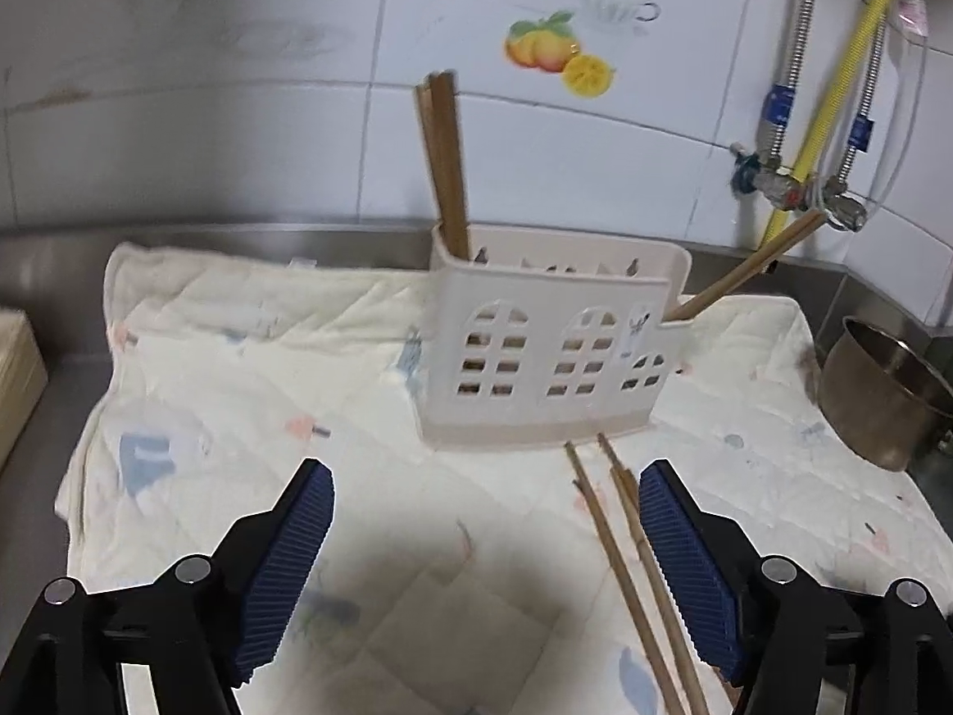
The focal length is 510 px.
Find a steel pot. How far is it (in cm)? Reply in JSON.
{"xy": [883, 399], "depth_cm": 37.3}
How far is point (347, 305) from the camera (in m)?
0.381
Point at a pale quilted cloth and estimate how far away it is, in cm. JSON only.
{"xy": [456, 703], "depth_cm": 19.8}
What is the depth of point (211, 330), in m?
0.358
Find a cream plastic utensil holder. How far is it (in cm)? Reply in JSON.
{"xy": [546, 343], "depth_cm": 31.7}
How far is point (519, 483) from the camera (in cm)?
33.4
